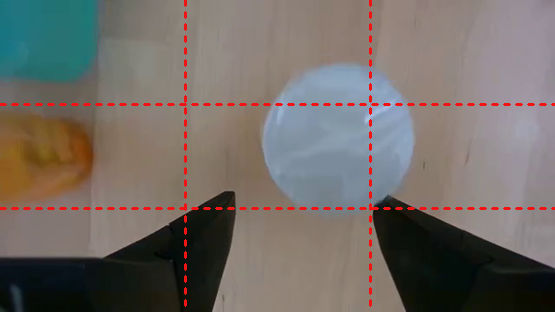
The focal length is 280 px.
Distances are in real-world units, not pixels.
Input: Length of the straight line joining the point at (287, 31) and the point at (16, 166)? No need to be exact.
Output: 5 in
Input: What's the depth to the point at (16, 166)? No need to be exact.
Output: 5 in
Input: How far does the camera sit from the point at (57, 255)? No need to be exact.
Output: 6 in
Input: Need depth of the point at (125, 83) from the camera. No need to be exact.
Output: 6 in
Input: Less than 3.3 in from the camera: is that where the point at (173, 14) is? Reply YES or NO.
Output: NO
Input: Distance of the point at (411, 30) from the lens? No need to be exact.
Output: 6 in
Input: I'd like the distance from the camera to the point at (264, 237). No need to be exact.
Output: 6 in
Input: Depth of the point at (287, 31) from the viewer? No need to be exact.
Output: 6 in
